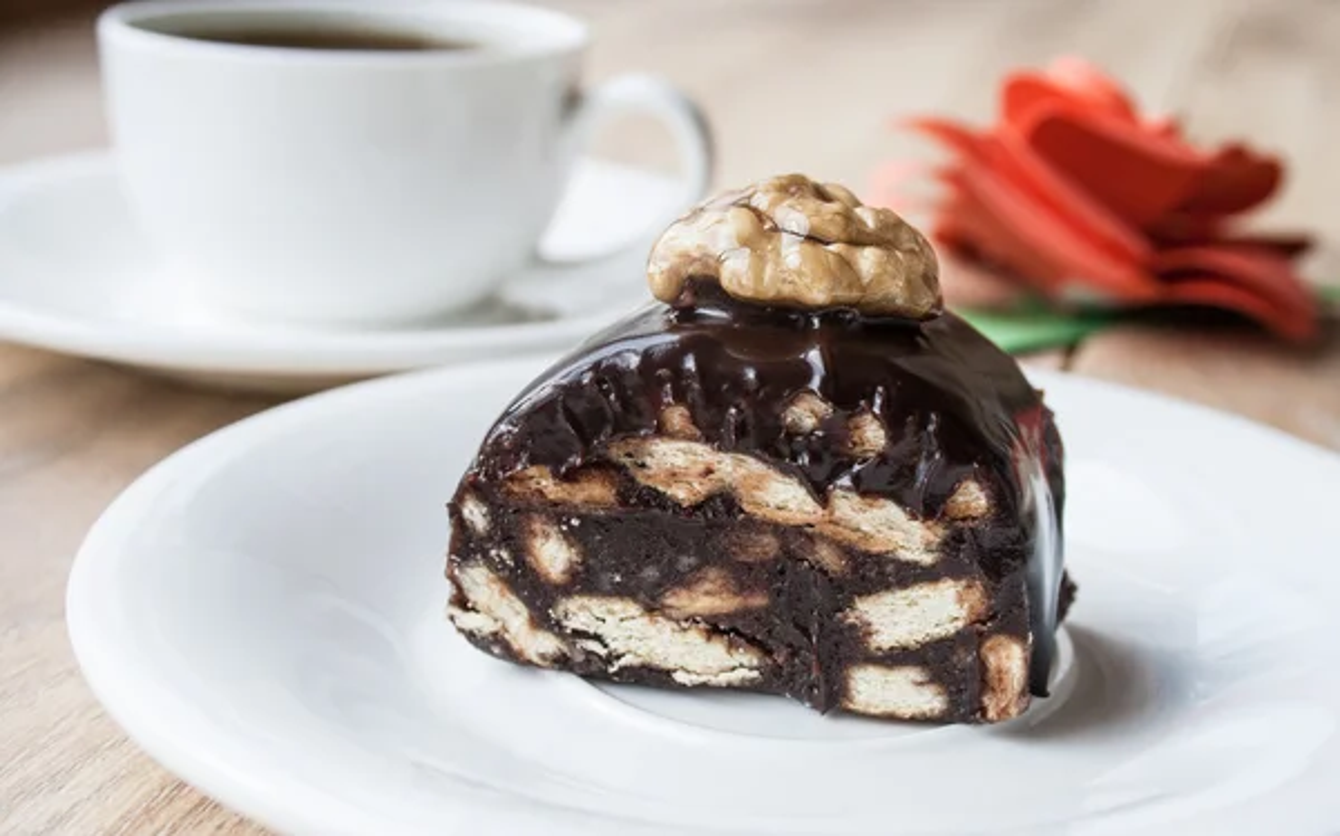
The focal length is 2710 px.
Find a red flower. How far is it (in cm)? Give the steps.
Location: (1113, 202)
Edge pixels: (912, 126), (1314, 300)
Span in pixels = sqrt((1314 - 912)**2 + (300 - 126)**2) = 438 px
Physical span ~ 7.7 cm
Depth = focal length * physical span / span in pixels = 2710 * 7.7 / 438 = 47.6 cm
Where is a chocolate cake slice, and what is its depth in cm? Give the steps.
Location: (778, 481)
Edge pixels: (461, 486), (1059, 481)
Span in pixels = sqrt((1059 - 461)**2 + (486 - 481)**2) = 598 px
Physical span ~ 6.8 cm
Depth = focal length * physical span / span in pixels = 2710 * 6.8 / 598 = 30.8 cm
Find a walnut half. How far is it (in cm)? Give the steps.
Location: (800, 251)
Edge pixels: (662, 238), (936, 267)
Span in pixels = sqrt((936 - 662)**2 + (267 - 238)**2) = 276 px
Physical span ~ 3.2 cm
Depth = focal length * physical span / span in pixels = 2710 * 3.2 / 276 = 31.4 cm
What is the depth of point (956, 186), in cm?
48.1
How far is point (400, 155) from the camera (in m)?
0.412
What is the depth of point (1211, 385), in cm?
43.8
